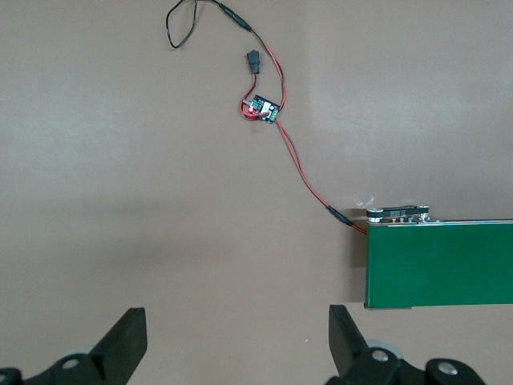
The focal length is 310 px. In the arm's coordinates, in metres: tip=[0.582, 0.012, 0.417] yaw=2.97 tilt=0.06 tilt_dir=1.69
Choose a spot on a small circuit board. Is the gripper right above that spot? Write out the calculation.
Small circuit board: at (262, 106)
Spot straight below the gripper: (249, 196)
Offset right in the image ≈ 0.026 m
Offset up in the image ≈ 0.164 m
Image right, in the arm's axes = (cos(yaw), sin(yaw)) = (cos(2.97), sin(2.97)) = (-0.985, 0.171)
Image up, in the arm's axes = (-sin(yaw), cos(yaw)) = (-0.171, -0.985)
Move = offset right · image right + offset up · image up = 0.026 · (-0.985, 0.171) + 0.164 · (-0.171, -0.985) = (-0.054, -0.157) m
Goal = tip + move = (0.582, 0.012) + (-0.054, -0.157) = (0.528, -0.145) m
Distance to move = √((-0.054)² + (-0.157)²) = 0.166 m
Lined up (within 0.02 m)? 0.166 ≥ 0.02, so no
